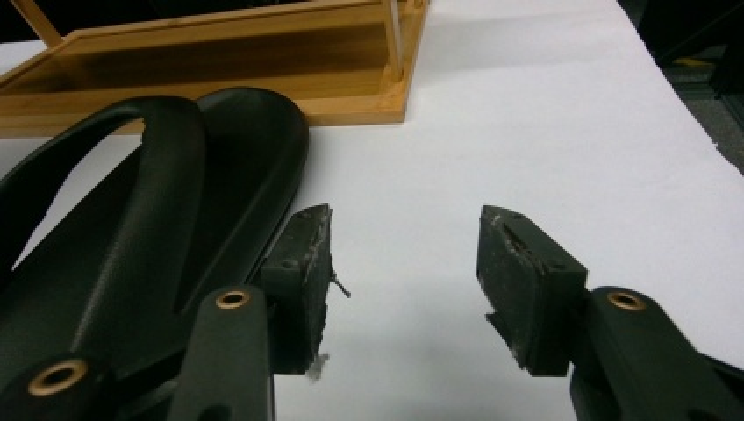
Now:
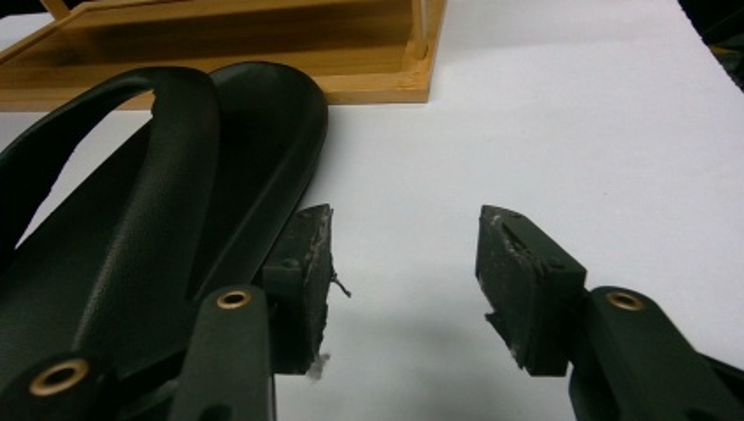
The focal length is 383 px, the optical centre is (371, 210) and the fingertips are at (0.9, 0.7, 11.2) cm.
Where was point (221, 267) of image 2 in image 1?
[208, 281]
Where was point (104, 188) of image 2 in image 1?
[97, 212]
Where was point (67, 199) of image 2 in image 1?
[60, 223]
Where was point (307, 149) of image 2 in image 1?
[289, 170]
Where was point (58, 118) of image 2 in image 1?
[54, 147]
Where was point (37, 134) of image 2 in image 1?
[34, 162]
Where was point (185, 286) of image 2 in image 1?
[173, 299]
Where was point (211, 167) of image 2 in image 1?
[197, 189]
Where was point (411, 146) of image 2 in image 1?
[388, 164]
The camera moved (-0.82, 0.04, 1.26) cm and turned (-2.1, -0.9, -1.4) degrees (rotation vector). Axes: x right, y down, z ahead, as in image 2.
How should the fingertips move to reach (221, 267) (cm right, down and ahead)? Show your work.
Same point in image 1: (208, 281)
Lens distortion: small
With the camera's turn undone = (208, 281) rotated by (2.1, 0.9, 1.4) degrees = (215, 262)
Parallax in x = 215 - 221 = -6 px, too small to triangulate
Depth by eye ≈ 14.5 cm
Right of the camera = (x - centre x) × depth / focal length = (221 - 371) × 14.5 / 383 = -5.7 cm
Down from the camera = (y - centre y) × depth / focal length = (267 - 210) × 14.5 / 383 = 2.2 cm
From the fingertips = (right, down, depth) - fingertips = (-5.7, 2.2, 14.5) - (0.9, 0.7, 11.2) = (-6.6, 1.5, 3.3) cm
Is that point where the fingertips would close? no
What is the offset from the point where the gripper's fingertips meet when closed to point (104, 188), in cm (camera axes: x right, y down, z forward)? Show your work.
Same point in image 1: (97, 212)
Lens distortion: small
With the camera's turn undone = (97, 212) rotated by (2.1, 0.9, 1.4) degrees = (106, 191)
Parallax in y = 191 - 188 = 3 px, too small to triangulate
Depth by eye ≈ 18.5 cm
Right of the camera = (x - centre x) × depth / focal length = (104 - 371) × 18.5 / 383 = -12.9 cm
Down from the camera = (y - centre y) × depth / focal length = (188 - 210) × 18.5 / 383 = -1.1 cm
From the fingertips = (right, down, depth) - fingertips = (-12.9, -1.1, 18.5) - (0.9, 0.7, 11.2) = (-13.8, -1.8, 7.3) cm
Is that point where the fingertips would close? no
